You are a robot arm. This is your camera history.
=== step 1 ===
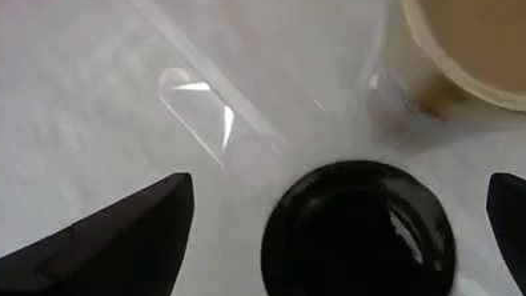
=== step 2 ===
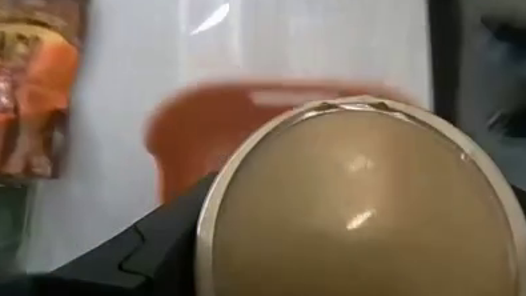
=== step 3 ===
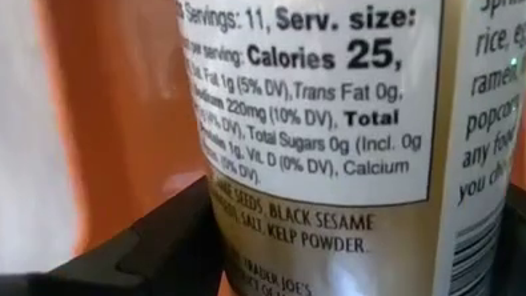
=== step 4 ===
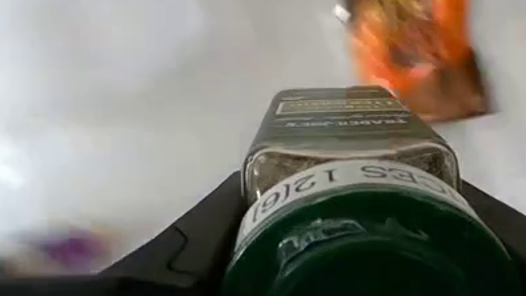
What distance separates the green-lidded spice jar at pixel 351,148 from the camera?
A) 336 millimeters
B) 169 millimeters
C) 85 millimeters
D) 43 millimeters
C) 85 millimeters
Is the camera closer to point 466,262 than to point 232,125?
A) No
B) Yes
B) Yes
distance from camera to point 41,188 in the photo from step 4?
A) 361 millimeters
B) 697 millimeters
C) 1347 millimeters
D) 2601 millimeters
A) 361 millimeters
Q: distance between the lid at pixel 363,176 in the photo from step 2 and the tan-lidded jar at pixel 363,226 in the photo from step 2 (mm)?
9 millimeters
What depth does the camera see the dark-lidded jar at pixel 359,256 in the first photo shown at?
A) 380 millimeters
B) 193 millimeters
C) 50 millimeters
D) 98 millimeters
B) 193 millimeters
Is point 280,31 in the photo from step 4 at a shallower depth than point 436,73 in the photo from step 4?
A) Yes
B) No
B) No
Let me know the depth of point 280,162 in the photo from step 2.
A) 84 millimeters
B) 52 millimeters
A) 84 millimeters
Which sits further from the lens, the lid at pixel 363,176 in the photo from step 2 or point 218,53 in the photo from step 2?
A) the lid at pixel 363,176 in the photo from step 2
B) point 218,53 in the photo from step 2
B) point 218,53 in the photo from step 2
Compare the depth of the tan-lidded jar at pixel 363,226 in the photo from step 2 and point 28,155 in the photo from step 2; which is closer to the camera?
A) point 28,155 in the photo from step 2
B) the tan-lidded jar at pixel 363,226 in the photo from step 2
B) the tan-lidded jar at pixel 363,226 in the photo from step 2
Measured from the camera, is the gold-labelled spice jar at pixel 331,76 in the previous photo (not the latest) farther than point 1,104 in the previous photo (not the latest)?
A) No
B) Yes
A) No
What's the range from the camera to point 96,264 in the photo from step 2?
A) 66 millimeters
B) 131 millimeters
A) 66 millimeters
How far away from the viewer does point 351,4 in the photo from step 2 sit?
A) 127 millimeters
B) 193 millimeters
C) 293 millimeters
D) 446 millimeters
C) 293 millimeters
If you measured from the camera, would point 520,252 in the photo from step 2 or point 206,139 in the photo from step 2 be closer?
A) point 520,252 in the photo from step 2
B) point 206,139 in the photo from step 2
A) point 520,252 in the photo from step 2
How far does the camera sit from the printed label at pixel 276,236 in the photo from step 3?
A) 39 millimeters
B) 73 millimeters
B) 73 millimeters
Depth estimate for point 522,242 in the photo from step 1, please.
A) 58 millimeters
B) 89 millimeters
B) 89 millimeters
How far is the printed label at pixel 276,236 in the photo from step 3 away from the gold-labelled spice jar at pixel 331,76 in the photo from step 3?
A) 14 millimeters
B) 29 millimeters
B) 29 millimeters
